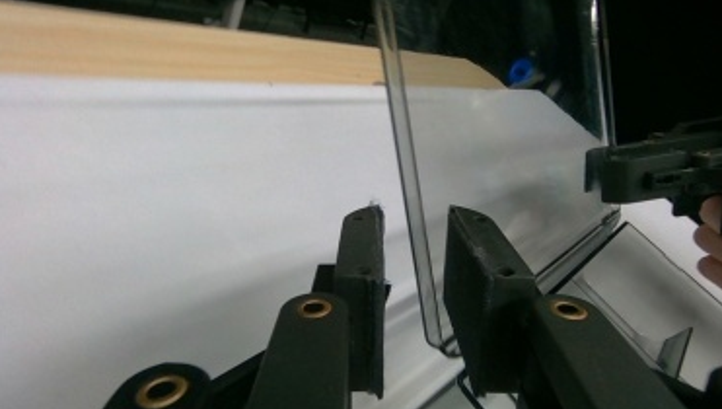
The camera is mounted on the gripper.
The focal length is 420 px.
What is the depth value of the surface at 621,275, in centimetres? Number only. 23.0
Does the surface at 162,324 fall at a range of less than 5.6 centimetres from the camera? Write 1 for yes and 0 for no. 0
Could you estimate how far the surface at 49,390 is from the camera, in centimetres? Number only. 10.4
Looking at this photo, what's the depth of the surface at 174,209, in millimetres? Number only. 158
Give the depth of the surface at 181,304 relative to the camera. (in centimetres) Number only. 13.4
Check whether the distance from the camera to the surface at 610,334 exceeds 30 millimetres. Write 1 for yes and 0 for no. 1
